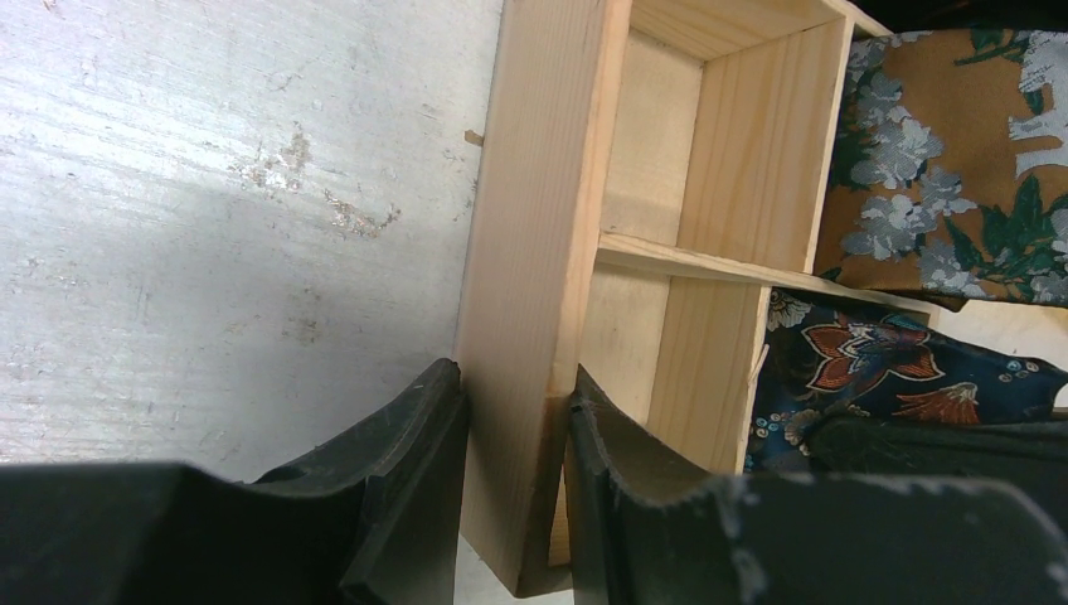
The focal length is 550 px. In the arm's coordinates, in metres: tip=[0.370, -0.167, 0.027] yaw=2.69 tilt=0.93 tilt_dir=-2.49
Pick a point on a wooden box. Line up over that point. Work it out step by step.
Wooden box: pixel (665, 97)
Going straight down, the gripper lands at: (483, 360)
Error right in the picture ≈ 0.062 m
Error up in the picture ≈ 0.085 m
Picture right, in the arm's axes = (cos(yaw), sin(yaw)) = (cos(2.69), sin(2.69)) = (-0.900, 0.436)
Picture up, in the arm's axes = (-sin(yaw), cos(yaw)) = (-0.436, -0.900)
Move = error right × picture right + error up × picture up = 0.062 × (-0.900, 0.436) + 0.085 × (-0.436, -0.900) = (-0.093, -0.049) m
New position = tip + move = (0.370, -0.167) + (-0.093, -0.049) = (0.277, -0.216) m
Length of the move = √((-0.093)² + (-0.049)²) = 0.105 m
Lined up before the move (within 0.02 m)? 0.105 ≥ 0.02, so no
